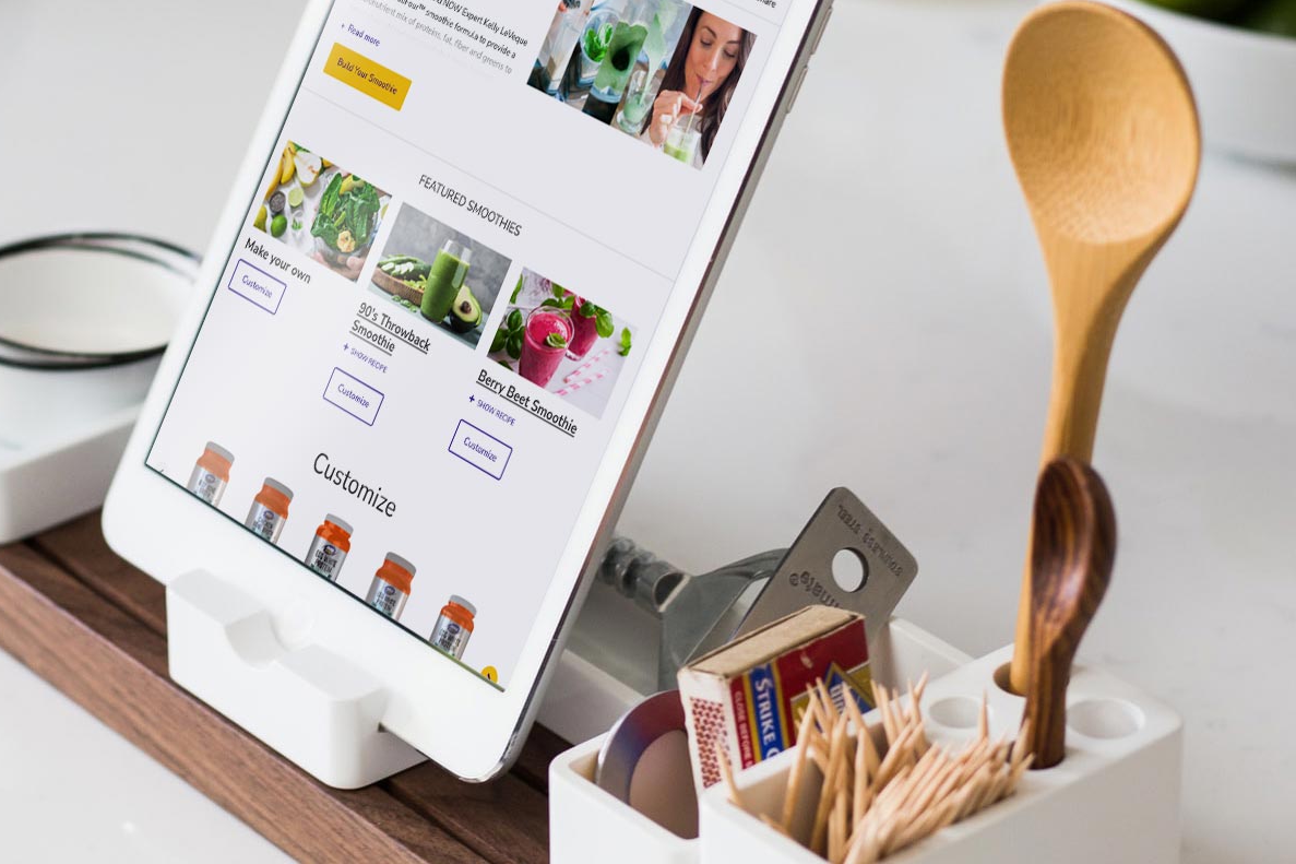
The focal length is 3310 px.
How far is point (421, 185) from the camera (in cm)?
67.7
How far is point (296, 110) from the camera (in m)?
0.701
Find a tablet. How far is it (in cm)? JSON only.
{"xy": [490, 202], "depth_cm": 66.5}
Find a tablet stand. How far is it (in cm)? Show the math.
Location: (278, 684)
Opposite edges: (165, 599), (395, 772)
Size in pixels = √((395 − 165)² + (772 − 599)²) = 288 px
Physical size ≈ 5.9 cm
Depth = focal length × physical size ÷ size in pixels = 3310 × 5.9 ÷ 288 = 67.8 cm
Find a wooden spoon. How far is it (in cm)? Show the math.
Location: (1096, 196)
Opposite edges: (1020, 686), (1108, 7)
Size in pixels = √((1108 − 1020)² + (686 − 7)²) = 685 px
Physical size ≈ 12.7 cm
Depth = focal length × physical size ÷ size in pixels = 3310 × 12.7 ÷ 685 = 61.4 cm
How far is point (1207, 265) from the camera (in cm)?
91.8
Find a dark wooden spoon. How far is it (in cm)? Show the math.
Location: (1062, 594)
Opposite edges: (1037, 768), (1081, 464)
Size in pixels = √((1081 − 1037)² + (768 − 464)²) = 307 px
Physical size ≈ 5.4 cm
Depth = focal length × physical size ÷ size in pixels = 3310 × 5.4 ÷ 307 = 58.2 cm
